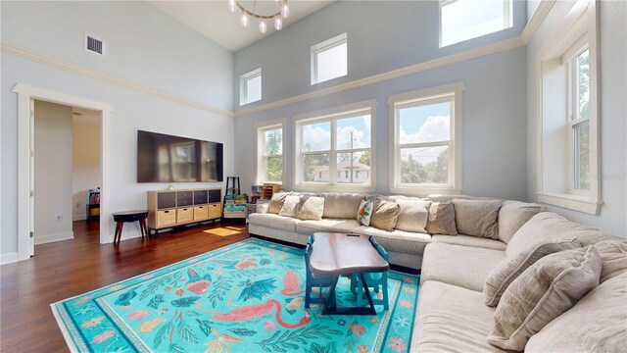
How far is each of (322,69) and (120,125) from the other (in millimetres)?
3969

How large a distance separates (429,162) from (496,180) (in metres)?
0.85

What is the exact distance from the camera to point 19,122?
2.92 m

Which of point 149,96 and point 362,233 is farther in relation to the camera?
point 149,96

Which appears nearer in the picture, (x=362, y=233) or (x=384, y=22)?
(x=362, y=233)

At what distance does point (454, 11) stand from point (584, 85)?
6.80 feet

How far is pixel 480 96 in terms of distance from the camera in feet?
9.77

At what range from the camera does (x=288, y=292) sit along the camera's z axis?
2139mm

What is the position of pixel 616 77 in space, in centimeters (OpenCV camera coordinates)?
(190, -62, 135)

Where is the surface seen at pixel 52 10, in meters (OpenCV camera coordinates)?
(-3.86, -2.46, 3.19)

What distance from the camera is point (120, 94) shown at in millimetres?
3898

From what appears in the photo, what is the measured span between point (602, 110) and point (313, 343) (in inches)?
101

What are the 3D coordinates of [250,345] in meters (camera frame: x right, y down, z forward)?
(-0.44, 1.17, 1.49)

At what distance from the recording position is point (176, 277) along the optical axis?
2.42 meters

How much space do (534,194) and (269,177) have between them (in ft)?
15.1

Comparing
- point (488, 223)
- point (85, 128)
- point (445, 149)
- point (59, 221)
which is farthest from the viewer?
point (85, 128)

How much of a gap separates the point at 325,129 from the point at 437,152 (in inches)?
82.1

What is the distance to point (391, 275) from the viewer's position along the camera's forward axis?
254cm

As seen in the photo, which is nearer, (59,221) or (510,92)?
(510,92)

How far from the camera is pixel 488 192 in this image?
2951 mm

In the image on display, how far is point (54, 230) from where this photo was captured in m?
3.84

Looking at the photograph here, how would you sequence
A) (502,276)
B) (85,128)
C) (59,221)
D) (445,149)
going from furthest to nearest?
1. (85,128)
2. (59,221)
3. (445,149)
4. (502,276)

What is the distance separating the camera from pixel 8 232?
2857mm
